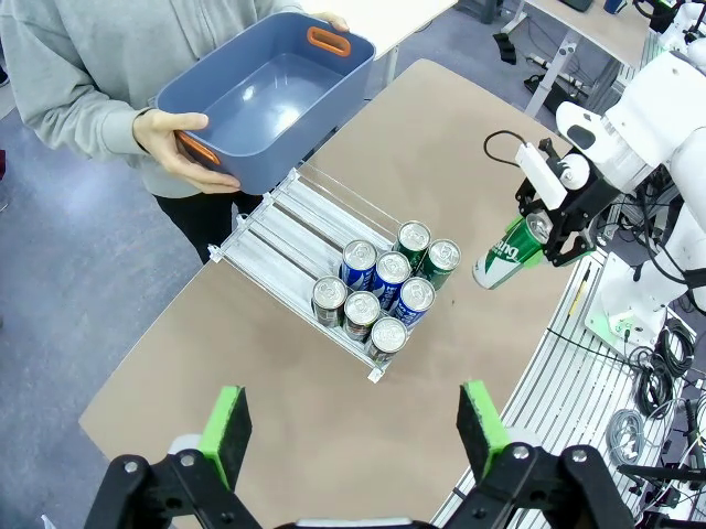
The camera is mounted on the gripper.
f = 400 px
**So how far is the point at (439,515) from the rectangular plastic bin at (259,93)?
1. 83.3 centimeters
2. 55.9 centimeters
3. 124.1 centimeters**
1.

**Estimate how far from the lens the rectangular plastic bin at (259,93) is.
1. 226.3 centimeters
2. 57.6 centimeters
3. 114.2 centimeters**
2.

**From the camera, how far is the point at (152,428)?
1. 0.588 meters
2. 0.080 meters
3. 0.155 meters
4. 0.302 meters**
1.

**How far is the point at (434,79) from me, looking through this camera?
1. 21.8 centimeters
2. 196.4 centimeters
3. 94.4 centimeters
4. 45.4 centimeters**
3.

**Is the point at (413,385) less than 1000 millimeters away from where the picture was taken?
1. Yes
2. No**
1.

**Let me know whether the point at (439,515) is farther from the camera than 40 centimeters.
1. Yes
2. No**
1.

